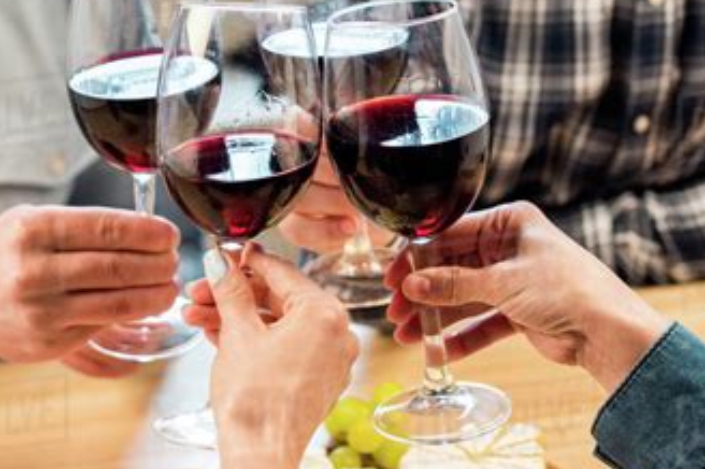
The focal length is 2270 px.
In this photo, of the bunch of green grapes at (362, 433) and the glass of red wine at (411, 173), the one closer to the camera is the glass of red wine.
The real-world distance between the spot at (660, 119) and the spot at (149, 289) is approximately 0.6 m.
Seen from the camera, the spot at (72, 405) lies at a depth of 1.4 m.
